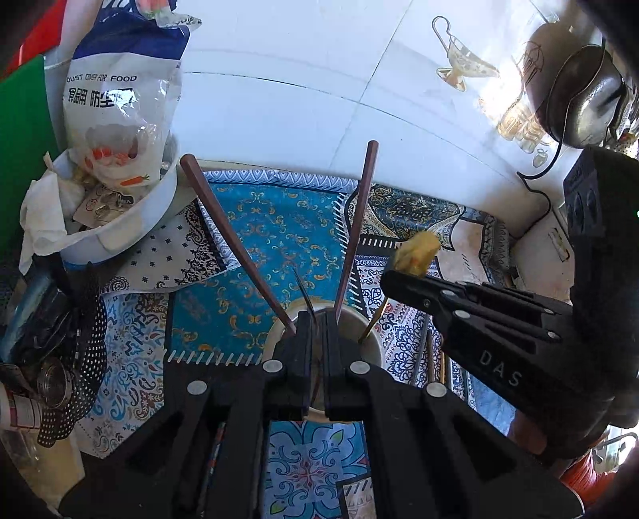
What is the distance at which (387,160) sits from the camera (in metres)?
0.333

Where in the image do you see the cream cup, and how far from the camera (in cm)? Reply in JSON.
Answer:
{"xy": [376, 343], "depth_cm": 17.8}

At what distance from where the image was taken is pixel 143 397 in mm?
162

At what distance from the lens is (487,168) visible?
34.2 cm

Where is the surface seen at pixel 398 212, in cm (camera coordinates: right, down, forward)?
(13.6, -7.7, 40.8)

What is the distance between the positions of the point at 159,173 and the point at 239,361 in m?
0.197

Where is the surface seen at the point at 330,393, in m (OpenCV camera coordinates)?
(0.003, 0.043, 0.070)

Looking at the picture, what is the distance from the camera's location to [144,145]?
0.486 feet

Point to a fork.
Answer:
(304, 290)

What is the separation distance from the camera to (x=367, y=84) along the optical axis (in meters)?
0.233

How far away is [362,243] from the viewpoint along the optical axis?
1.191 feet

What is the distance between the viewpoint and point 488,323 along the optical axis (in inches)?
3.30

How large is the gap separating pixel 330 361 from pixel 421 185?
14.67 inches

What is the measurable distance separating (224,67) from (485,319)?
1.034ft

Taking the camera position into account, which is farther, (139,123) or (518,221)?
(518,221)

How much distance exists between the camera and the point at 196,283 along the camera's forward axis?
24.8cm

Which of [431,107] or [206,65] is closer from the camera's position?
[206,65]

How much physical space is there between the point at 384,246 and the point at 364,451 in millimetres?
291

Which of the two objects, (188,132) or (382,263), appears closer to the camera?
(188,132)
